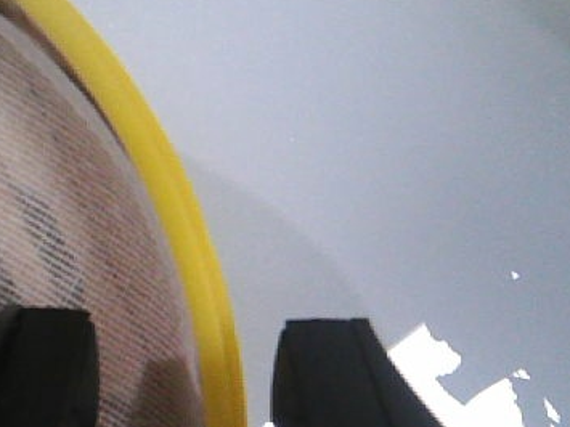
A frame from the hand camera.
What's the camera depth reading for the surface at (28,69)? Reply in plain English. The photo places the surface at (28,69) at a depth of 170 mm.
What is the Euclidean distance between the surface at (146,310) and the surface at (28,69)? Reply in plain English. The straight-line distance between the surface at (146,310) and the surface at (28,69) is 60 mm.
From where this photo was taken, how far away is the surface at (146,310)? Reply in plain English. The surface at (146,310) has a depth from the camera of 174 mm.
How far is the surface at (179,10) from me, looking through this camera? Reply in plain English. The camera is separated from the surface at (179,10) by 252 mm.
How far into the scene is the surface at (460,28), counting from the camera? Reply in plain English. The photo places the surface at (460,28) at a depth of 267 mm.
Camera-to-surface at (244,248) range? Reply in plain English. By my estimate, the surface at (244,248) is 250 mm from the camera.
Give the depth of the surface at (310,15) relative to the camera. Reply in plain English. Seen from the camera, the surface at (310,15) lies at a depth of 259 mm.
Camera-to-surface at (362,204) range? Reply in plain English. Looking through the camera, the surface at (362,204) is about 257 mm away.
